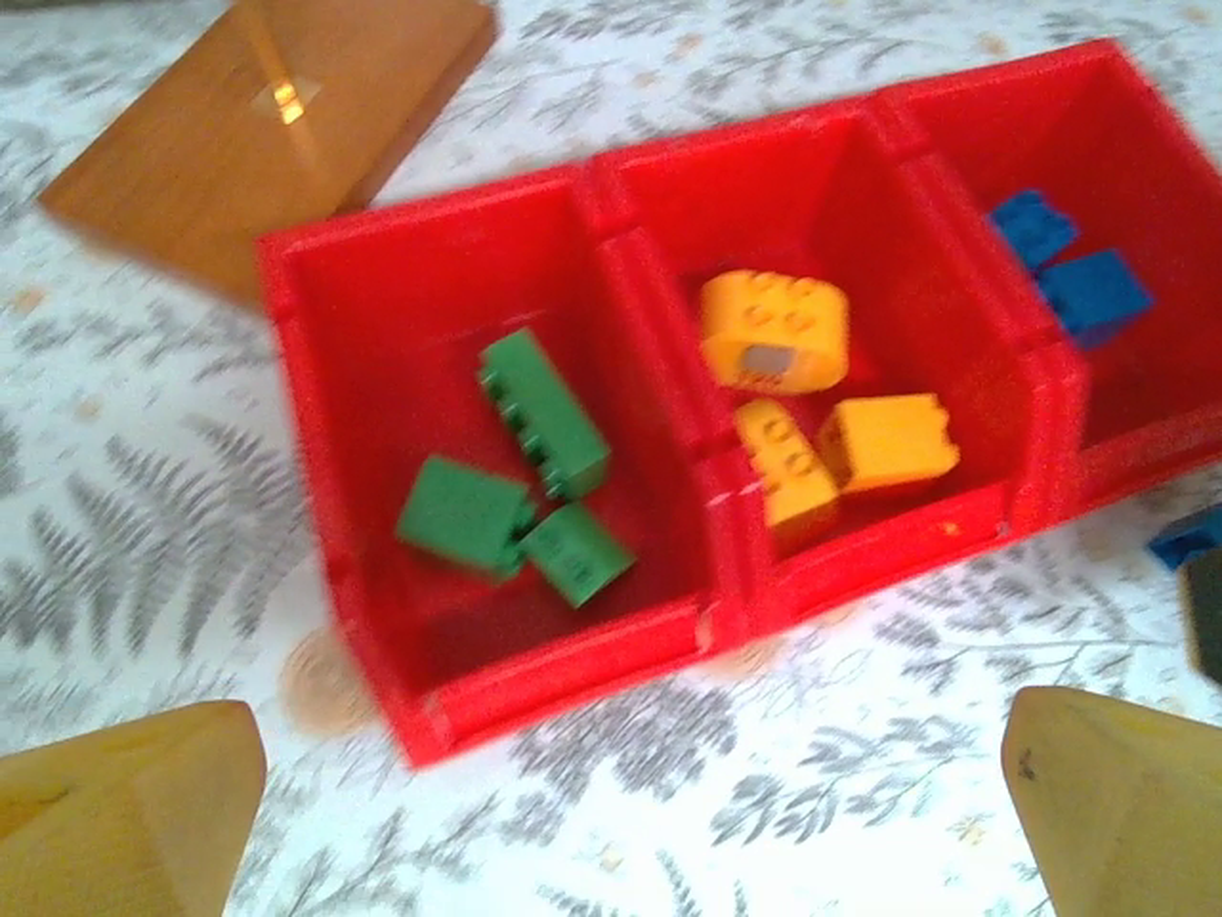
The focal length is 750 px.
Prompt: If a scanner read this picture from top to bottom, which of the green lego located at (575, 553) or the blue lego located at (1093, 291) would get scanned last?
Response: the green lego

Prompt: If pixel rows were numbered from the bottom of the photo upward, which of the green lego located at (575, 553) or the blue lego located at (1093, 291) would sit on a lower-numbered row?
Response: the green lego

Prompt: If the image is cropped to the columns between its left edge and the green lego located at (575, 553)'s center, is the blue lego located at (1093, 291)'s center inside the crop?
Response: no

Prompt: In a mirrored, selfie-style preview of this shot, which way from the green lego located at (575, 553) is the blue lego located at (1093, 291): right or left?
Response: left

